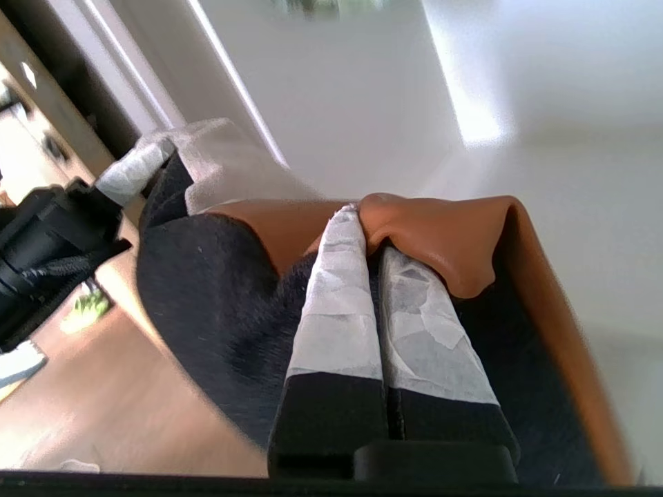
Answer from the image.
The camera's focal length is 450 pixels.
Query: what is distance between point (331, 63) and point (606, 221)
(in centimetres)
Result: 48.8
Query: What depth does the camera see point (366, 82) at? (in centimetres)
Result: 79.3
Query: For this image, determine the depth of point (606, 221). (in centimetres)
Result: 64.8
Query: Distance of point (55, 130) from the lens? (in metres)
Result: 0.631
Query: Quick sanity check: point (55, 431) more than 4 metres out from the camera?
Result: No.
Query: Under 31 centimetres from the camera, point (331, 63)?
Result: No.
